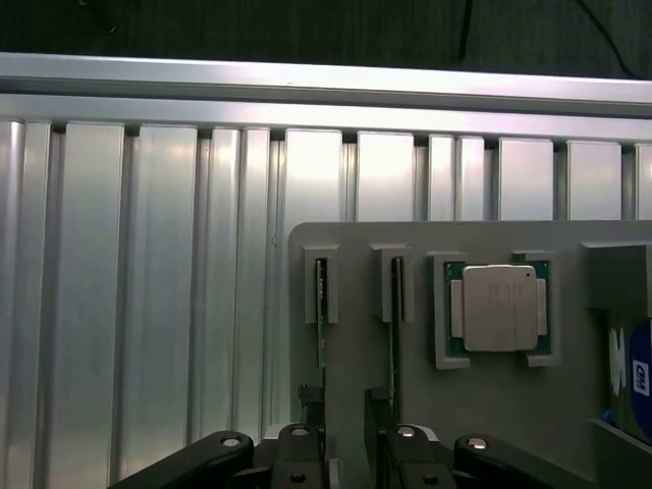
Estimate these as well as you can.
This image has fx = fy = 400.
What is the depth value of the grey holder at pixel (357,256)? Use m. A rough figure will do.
0.21 m, roughly.
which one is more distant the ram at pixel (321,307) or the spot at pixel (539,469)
The ram at pixel (321,307) is farther.
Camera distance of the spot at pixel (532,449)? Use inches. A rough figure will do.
I'd say 8 in.
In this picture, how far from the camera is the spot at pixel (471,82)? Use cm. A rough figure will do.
Approximately 23 cm.
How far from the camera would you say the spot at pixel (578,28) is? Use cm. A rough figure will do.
Depth: 114 cm.
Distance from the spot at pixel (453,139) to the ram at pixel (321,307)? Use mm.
Approximately 121 mm.
